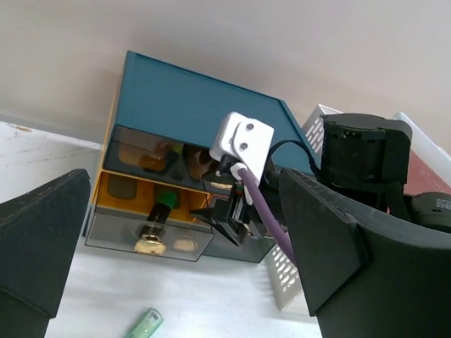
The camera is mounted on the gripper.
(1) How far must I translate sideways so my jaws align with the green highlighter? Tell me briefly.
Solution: 5.3 cm to the left.
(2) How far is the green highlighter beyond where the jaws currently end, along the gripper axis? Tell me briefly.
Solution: Looks like 1.1 cm.
